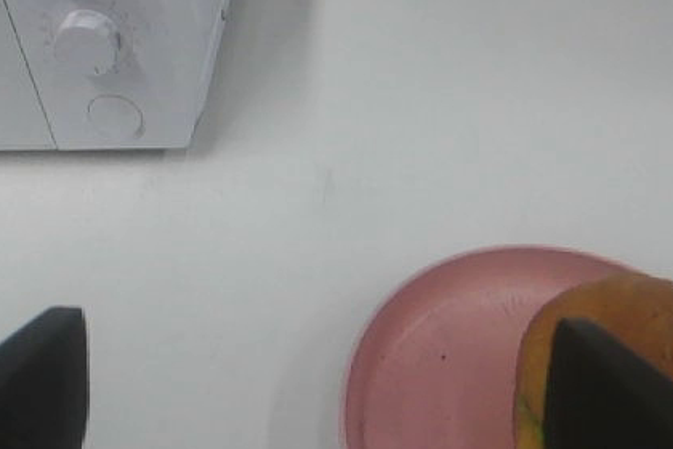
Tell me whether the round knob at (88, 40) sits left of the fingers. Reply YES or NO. YES
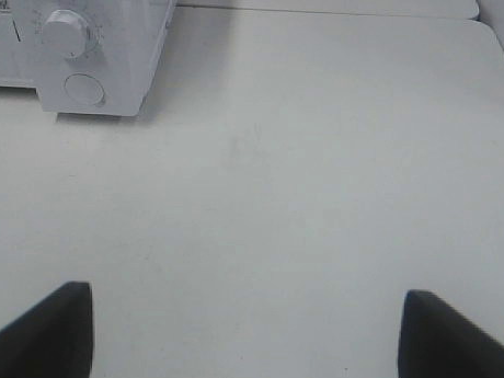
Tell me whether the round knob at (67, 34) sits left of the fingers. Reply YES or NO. YES
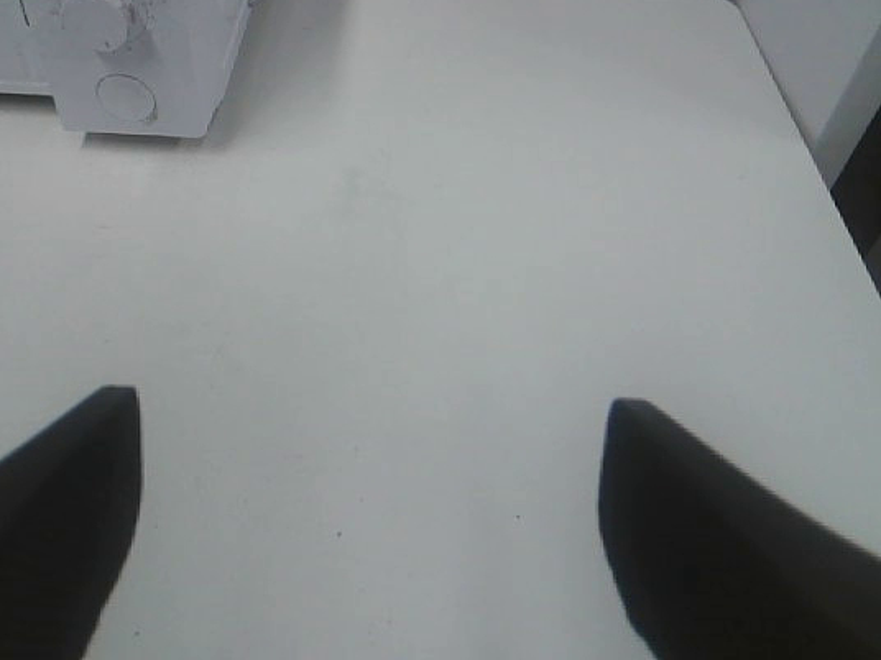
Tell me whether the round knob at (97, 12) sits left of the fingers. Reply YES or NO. YES
